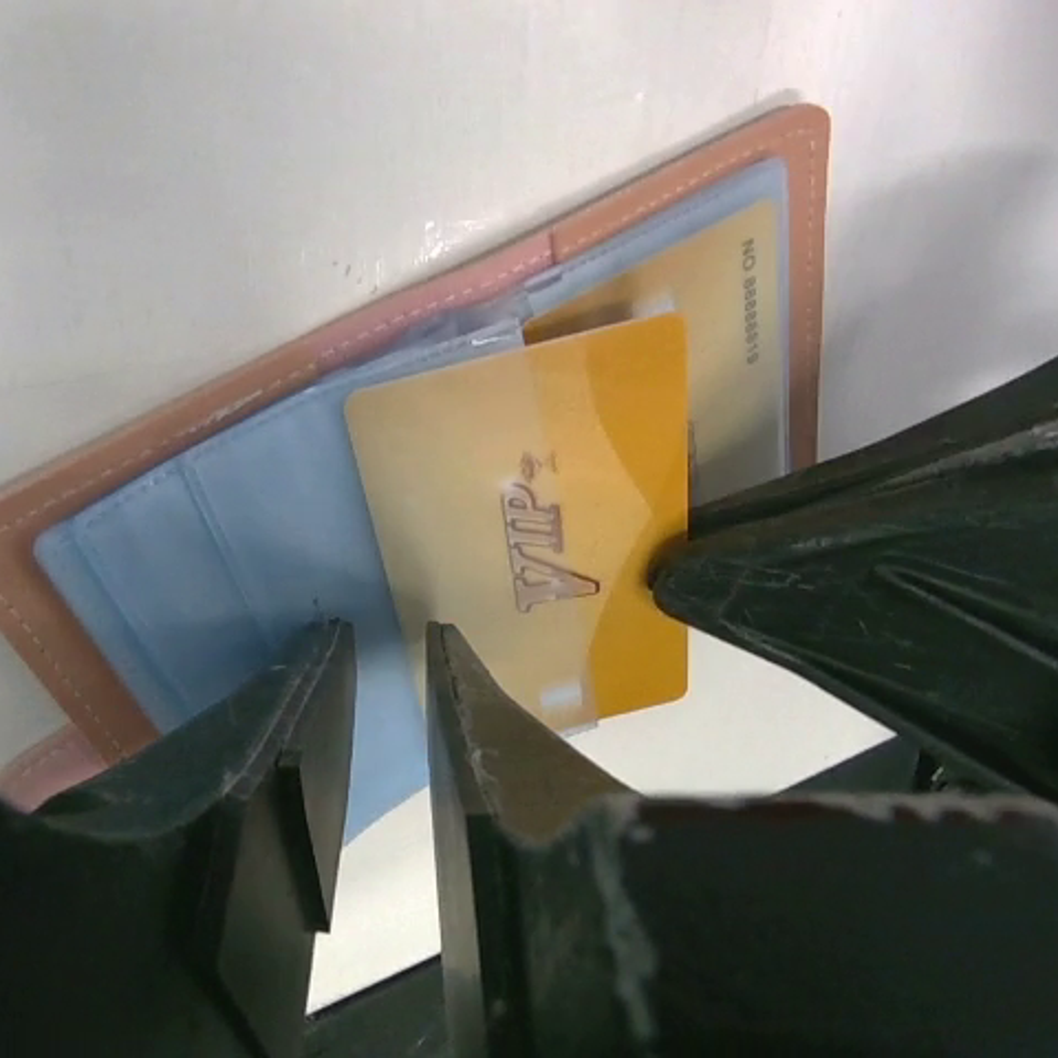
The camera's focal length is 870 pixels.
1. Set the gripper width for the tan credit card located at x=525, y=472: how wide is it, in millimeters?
54 millimetres
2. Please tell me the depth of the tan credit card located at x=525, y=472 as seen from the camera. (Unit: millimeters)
144 millimetres
